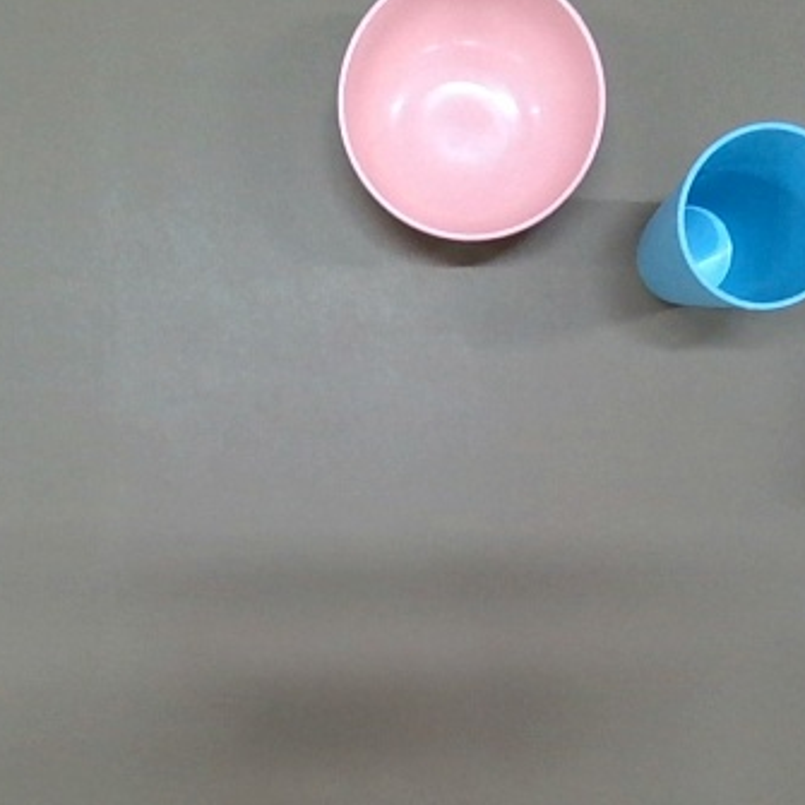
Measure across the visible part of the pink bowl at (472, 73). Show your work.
Physical size ≈ 13.5 cm
Opposite edges: (340, 99), (604, 99)
Apparent size = 604 − 340 = 264 px
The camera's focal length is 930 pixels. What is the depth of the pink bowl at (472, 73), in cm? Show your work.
Distance = focal length × physical size ÷ apparent size = 930 × 13.5 ÷ 264 = 47.6 cm
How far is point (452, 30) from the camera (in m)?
0.49
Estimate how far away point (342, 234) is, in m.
0.53
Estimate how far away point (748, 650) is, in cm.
56.1
